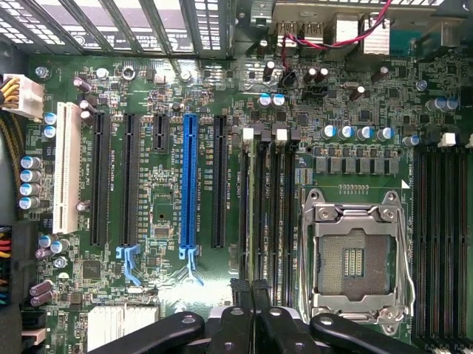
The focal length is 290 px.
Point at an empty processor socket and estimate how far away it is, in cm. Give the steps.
Pixel: (353, 254)
Opposite edges: (300, 259), (408, 263)
Apparent size = √((408 − 300)² + (263 − 259)²) = 108 px
Actual size ≈ 7.6 cm
Depth = focal length × actual size / apparent size = 290 × 7.6 / 108 = 20.4 cm
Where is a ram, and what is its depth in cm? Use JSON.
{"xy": [249, 206], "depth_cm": 20.2}
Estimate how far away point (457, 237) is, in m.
0.207
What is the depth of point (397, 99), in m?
0.211
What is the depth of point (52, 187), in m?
0.200
